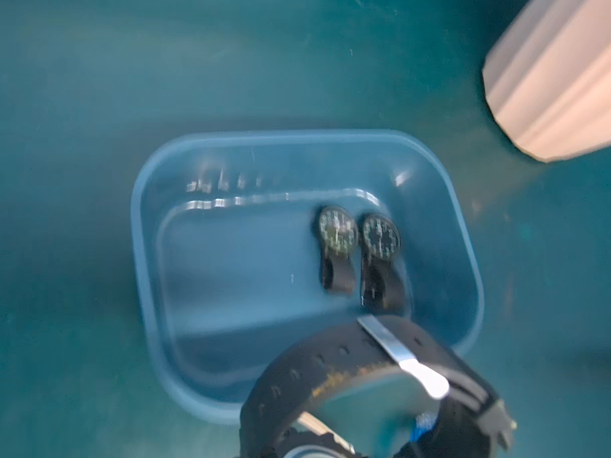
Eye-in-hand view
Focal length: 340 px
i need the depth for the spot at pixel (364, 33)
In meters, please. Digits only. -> 0.398
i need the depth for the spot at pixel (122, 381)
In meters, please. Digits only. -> 0.205
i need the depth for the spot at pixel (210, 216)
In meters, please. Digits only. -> 0.260
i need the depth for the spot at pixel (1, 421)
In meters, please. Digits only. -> 0.170
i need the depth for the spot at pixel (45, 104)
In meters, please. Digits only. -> 0.235
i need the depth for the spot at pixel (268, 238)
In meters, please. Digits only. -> 0.277
